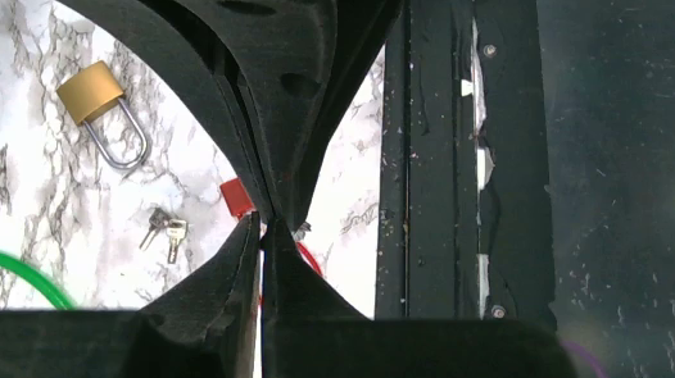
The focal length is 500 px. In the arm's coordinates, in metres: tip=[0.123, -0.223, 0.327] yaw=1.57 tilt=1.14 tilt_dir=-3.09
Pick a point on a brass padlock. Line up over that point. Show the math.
Brass padlock: at (90, 94)
Where the gripper would land: (317, 280)
Offset right in the image ≈ -0.218 m
Offset up in the image ≈ 0.179 m
Image right, in the arm's axes = (cos(yaw), sin(yaw)) = (cos(1.57), sin(1.57)) = (0.001, 1.000)
Image up, in the arm's axes = (-sin(yaw), cos(yaw)) = (-1.000, 0.001)
Move = offset right · image right + offset up · image up = -0.218 · (0.001, 1.000) + 0.179 · (-1.000, 0.001) = (-0.179, -0.218) m
New position = tip + move = (0.123, -0.223) + (-0.179, -0.218) = (-0.056, -0.441) m
Distance to move = √((-0.179)² + (-0.218)²) = 0.282 m
Lined up before the move (within 0.02 m)? 0.282 ≥ 0.02, so no
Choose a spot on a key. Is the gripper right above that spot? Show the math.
Key: at (177, 228)
Where the gripper would land: (317, 280)
Offset right in the image ≈ -0.128 m
Offset up in the image ≈ 0.048 m
Image right, in the arm's axes = (cos(yaw), sin(yaw)) = (cos(1.57), sin(1.57)) = (0.001, 1.000)
Image up, in the arm's axes = (-sin(yaw), cos(yaw)) = (-1.000, 0.001)
Move = offset right · image right + offset up · image up = -0.128 · (0.001, 1.000) + 0.048 · (-1.000, 0.001) = (-0.048, -0.128) m
New position = tip + move = (0.123, -0.223) + (-0.048, -0.128) = (0.075, -0.351) m
Distance to move = √((-0.048)² + (-0.128)²) = 0.137 m
Lined up (within 0.02 m)? 0.137 ≥ 0.02, so no
